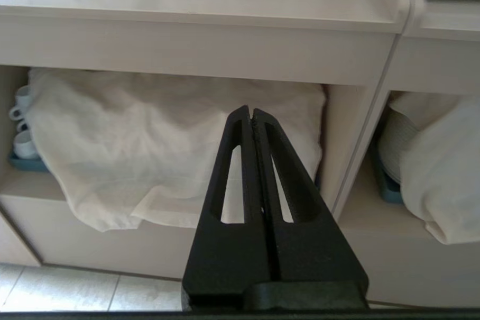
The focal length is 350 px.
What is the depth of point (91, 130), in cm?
81.1
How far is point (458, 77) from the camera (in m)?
0.486
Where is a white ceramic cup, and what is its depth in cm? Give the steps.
Location: (24, 147)
Edges: (19, 133), (28, 158)
Apparent size = sqrt((28 - 19)**2 + (158 - 133)**2) = 27 px
True size ~ 7.1 cm
Depth = focal length * true size / apparent size = 350 * 7.1 / 27 = 92.0 cm
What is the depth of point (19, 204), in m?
0.867
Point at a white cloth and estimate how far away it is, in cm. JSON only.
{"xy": [128, 126], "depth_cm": 78.6}
